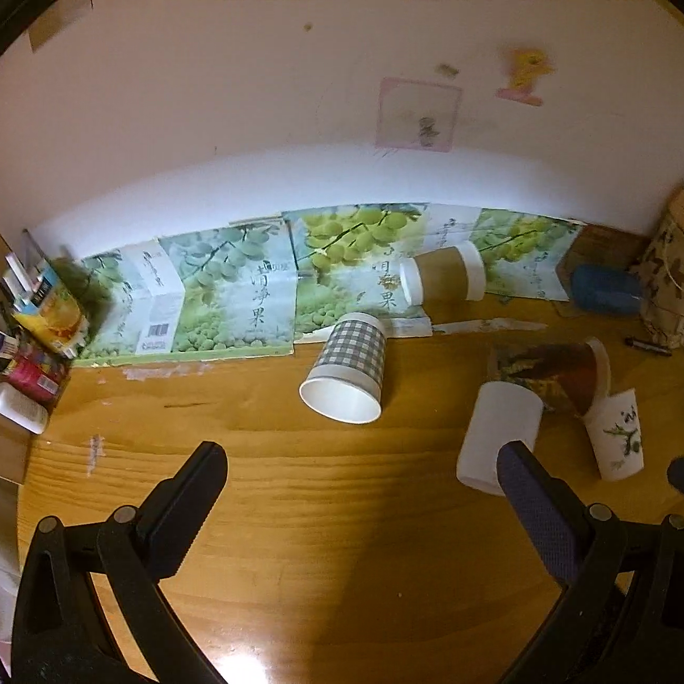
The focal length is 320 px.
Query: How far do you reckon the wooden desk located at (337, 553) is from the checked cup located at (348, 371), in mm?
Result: 157
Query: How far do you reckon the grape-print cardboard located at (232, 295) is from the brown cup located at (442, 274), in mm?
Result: 246
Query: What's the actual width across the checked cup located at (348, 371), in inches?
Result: 2.3
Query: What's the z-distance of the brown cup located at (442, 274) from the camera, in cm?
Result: 31.7
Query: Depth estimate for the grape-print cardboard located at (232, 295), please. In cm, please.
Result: 37.0
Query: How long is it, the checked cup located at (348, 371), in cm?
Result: 9.8
